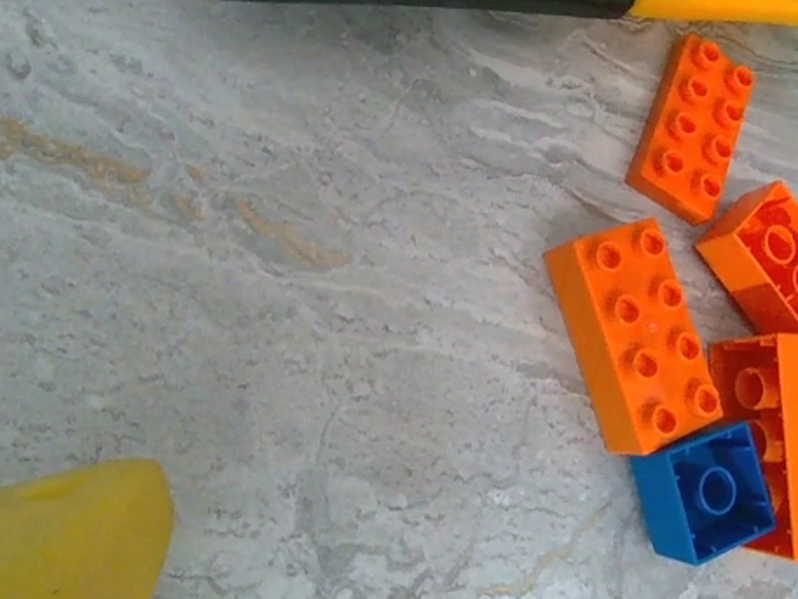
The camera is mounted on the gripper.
Viewed upside down, would the studded orange brick near x=769, y=379 look higher in the photo than the blue lego near x=704, y=493? No
Should a planner that only sees the left half of the picture be able to grasp the blue lego near x=704, y=493? No
Going to the studded orange brick near x=769, y=379 and then back again, does the gripper move rightward first, in the camera's view? Yes
If pixel rows were numbered from the bottom of the photo upward, which of the blue lego near x=704, y=493 or the studded orange brick near x=769, y=379 would sit on a lower-numbered row? The blue lego
